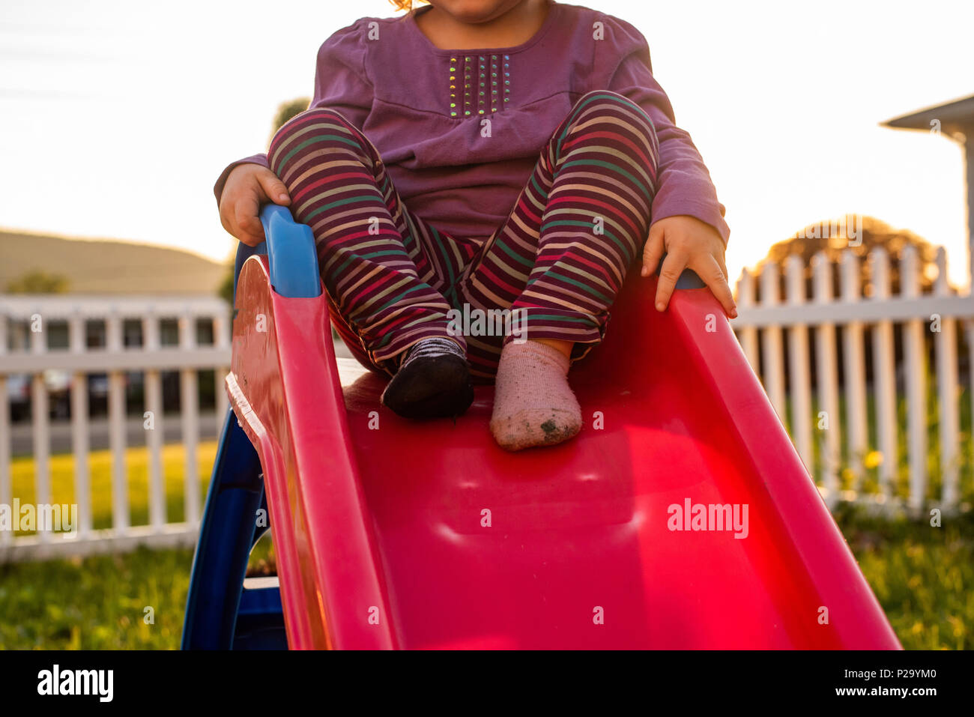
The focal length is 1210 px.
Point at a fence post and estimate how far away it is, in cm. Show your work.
Location: (914, 381)
Endpoints: (909, 245), (919, 508)
Span in the image = sqrt((919 - 909)^2 + (508 - 245)^2) = 263 px
Physical span: about 92.0 cm
Distance = focal length * physical span / span in the image = 1210 * 92.0 / 263 = 423.3 cm
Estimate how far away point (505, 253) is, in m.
2.281
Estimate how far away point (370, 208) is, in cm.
217.7
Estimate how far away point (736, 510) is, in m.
2.002
